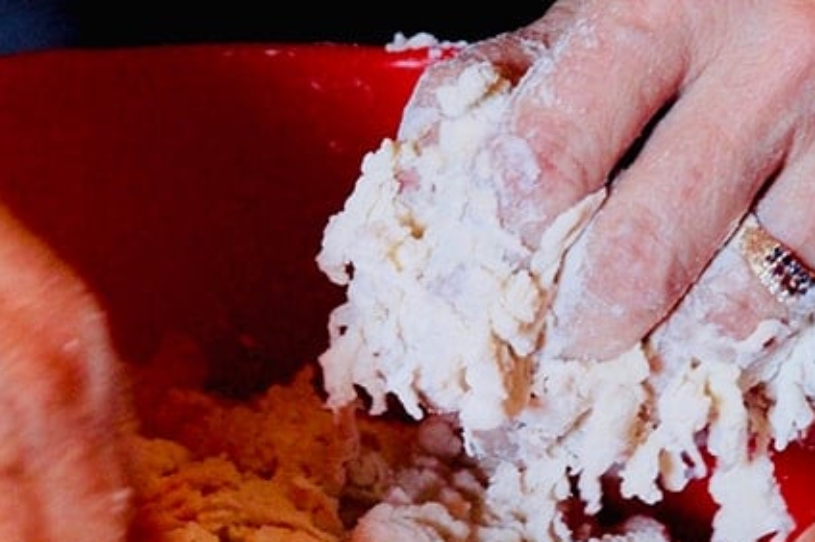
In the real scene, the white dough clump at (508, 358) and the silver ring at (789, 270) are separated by 52 mm, point to point.
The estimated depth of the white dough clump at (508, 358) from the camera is 449 mm.
